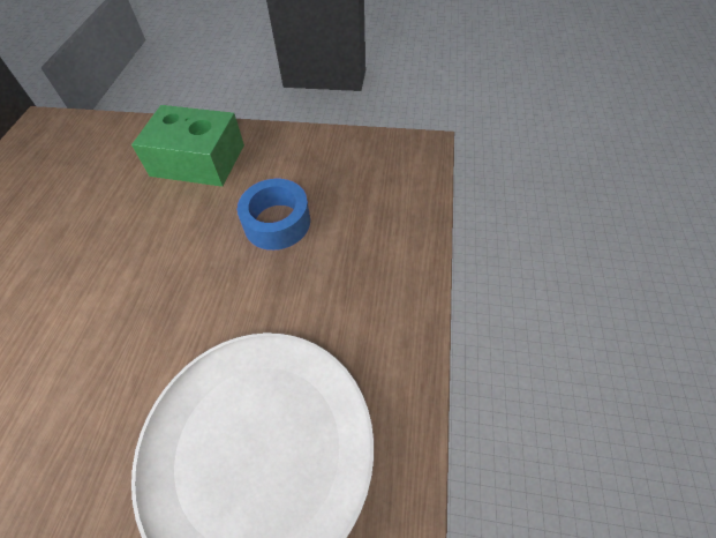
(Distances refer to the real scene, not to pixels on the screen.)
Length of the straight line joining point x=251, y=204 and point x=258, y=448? 363 mm
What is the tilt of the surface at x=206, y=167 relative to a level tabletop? 90 degrees
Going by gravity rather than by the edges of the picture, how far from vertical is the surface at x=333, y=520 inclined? 67 degrees
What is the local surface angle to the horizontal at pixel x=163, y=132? 0 degrees
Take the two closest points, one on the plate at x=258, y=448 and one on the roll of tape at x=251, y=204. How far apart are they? 154 mm
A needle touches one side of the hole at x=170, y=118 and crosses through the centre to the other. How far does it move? 30 mm
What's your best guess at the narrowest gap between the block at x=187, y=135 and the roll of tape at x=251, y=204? 82 mm
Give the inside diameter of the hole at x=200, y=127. 41 mm
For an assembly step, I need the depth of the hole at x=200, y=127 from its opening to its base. 21 mm
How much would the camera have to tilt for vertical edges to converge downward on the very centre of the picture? 32 degrees
